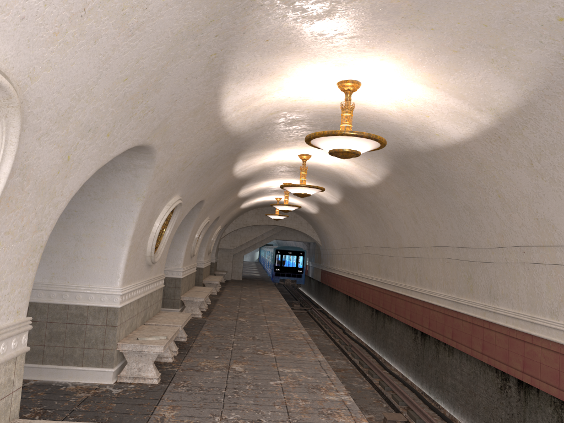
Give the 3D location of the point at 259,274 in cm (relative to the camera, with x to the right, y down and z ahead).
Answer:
(-159, 446, 3484)

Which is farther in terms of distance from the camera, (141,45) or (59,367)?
(59,367)

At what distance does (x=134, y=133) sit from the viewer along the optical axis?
4.42m

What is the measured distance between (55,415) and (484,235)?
21.1ft

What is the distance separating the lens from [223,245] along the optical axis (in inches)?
1016

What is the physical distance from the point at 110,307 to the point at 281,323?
21.8ft

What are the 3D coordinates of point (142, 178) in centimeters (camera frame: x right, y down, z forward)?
(-169, -40, 591)

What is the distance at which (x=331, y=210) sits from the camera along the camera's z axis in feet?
58.4

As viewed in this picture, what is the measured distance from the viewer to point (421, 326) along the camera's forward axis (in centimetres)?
1089

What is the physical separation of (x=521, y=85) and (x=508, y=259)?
3284mm

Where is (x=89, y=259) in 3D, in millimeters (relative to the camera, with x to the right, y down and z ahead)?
(-2516, 623, 6385)

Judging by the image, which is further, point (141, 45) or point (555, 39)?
point (555, 39)

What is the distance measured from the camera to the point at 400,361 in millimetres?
12388

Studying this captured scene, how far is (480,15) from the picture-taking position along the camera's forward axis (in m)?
4.08

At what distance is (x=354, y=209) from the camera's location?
14698 mm

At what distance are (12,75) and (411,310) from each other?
1068cm

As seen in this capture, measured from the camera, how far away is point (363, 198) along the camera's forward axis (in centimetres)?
1293

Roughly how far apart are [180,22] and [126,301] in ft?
14.7

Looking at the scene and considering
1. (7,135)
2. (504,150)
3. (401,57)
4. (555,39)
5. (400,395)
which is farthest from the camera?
(400,395)

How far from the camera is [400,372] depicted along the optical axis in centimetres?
1212

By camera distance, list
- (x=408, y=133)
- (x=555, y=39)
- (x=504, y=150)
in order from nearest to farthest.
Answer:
1. (x=555, y=39)
2. (x=504, y=150)
3. (x=408, y=133)

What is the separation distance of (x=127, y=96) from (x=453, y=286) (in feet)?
24.6

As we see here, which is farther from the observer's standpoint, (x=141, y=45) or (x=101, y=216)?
(x=101, y=216)
